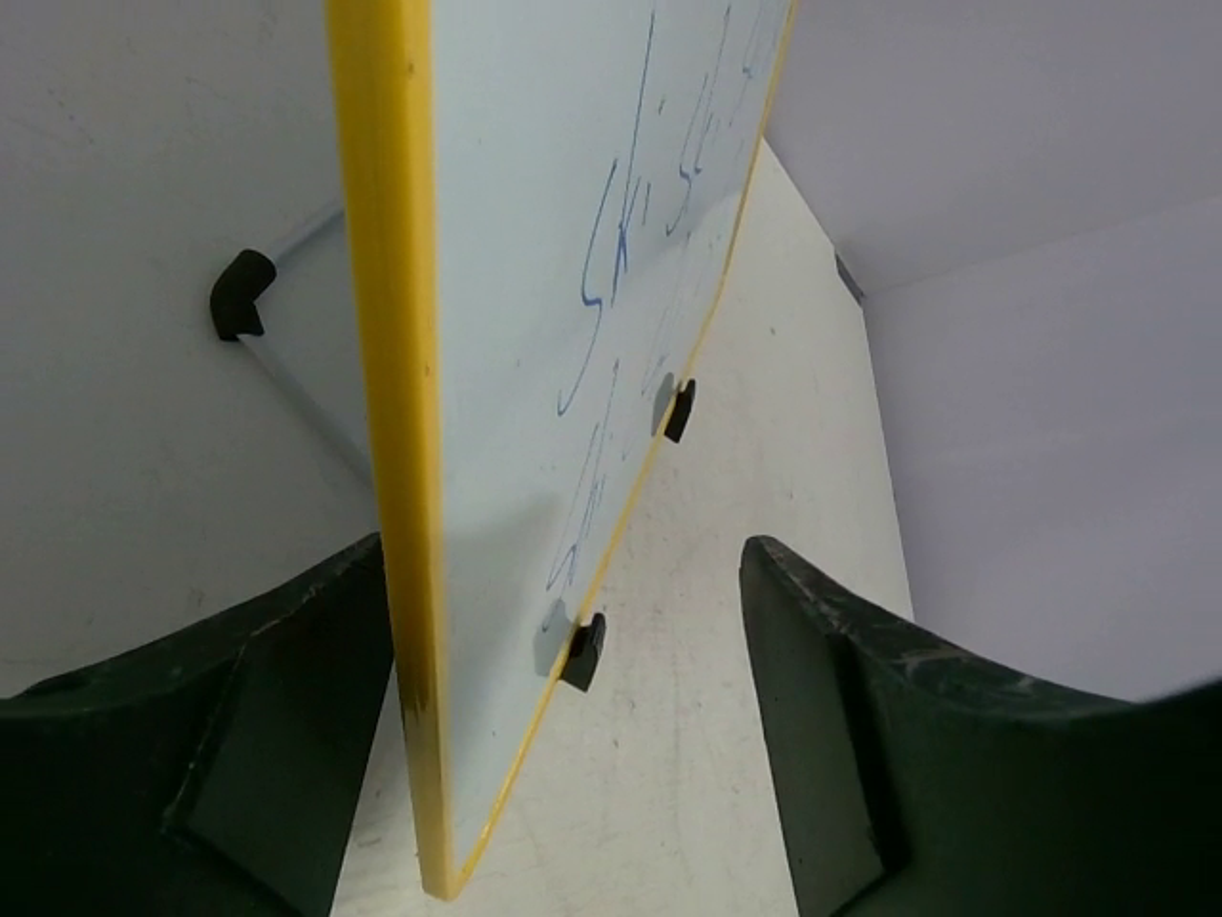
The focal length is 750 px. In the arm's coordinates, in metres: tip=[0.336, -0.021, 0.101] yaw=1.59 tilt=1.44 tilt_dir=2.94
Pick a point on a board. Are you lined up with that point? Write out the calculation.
Board: pixel (548, 153)
Where the gripper would land if it went straight down: (537, 556)
Gap right in the picture ≈ -0.065 m
Gap up in the picture ≈ 0.026 m
Picture right, in the arm's axes = (cos(yaw), sin(yaw)) = (cos(1.59), sin(1.59)) = (-0.019, 1.000)
Picture up, in the arm's axes = (-sin(yaw), cos(yaw)) = (-1.000, -0.019)
Move = gap right × picture right + gap up × picture up = -0.065 × (-0.019, 1.000) + 0.026 × (-1.000, -0.019) = (-0.025, -0.065) m
Goal = tip + move = (0.336, -0.021) + (-0.025, -0.065) = (0.311, -0.086) m
Length of the move = √((-0.025)² + (-0.065)²) = 0.070 m
Lined up (within 0.02 m)? 0.070 ≥ 0.02, so no
